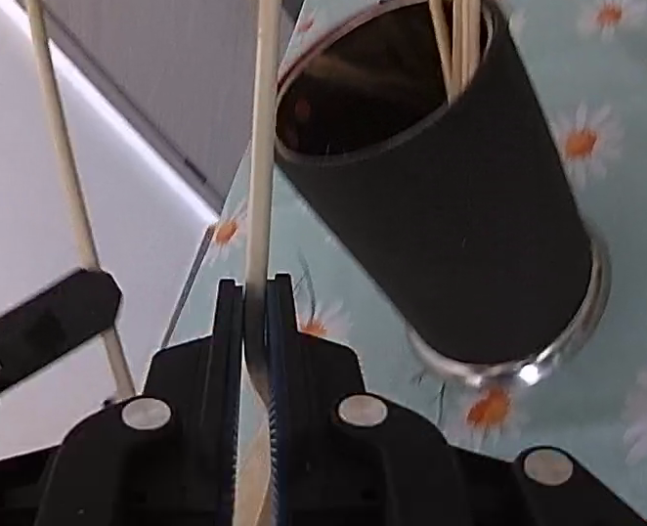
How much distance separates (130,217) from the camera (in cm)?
177.8

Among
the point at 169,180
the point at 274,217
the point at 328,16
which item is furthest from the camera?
the point at 169,180

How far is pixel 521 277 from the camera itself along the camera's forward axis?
24.4 centimetres

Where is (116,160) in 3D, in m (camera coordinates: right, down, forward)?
(-0.629, -0.302, 1.735)

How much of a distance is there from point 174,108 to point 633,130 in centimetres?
151.3

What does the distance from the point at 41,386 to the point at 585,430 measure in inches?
59.07

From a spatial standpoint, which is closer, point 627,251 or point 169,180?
point 627,251

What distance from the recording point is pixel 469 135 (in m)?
0.19

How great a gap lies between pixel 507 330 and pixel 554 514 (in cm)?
21.1

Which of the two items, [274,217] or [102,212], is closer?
[274,217]

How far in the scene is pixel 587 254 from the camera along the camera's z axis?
11.00 inches

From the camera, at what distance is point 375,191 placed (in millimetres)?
203

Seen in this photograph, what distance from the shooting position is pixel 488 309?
0.835 ft

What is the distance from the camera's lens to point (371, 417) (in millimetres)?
82

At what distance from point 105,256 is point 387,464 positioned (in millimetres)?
1736

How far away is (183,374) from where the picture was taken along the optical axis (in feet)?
0.31

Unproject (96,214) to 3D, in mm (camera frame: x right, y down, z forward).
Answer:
(-662, -129, 1667)

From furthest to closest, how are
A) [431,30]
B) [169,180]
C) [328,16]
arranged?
[169,180] → [328,16] → [431,30]

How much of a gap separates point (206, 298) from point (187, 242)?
5.088ft

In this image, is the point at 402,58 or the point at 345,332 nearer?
the point at 402,58

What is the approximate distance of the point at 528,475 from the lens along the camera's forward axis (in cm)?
7.1

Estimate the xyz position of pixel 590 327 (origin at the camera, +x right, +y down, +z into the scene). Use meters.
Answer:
(0.135, 0.037, 0.282)

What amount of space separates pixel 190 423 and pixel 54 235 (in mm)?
1625
